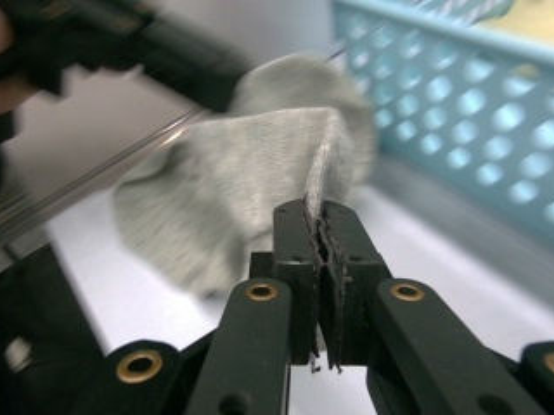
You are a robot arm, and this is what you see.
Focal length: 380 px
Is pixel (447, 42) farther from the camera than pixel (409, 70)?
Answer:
no
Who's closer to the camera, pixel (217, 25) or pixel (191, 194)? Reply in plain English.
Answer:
Pixel (191, 194) is nearer the lens.
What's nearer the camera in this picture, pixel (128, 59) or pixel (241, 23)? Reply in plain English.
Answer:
Pixel (128, 59) is closest.
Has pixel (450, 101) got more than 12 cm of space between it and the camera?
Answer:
yes
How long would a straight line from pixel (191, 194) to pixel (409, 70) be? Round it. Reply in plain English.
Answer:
12 cm or so.
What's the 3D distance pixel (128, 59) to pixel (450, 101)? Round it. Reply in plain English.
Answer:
It comes to 13 cm.
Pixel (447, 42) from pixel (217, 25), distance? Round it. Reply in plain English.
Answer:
Around 19 cm.
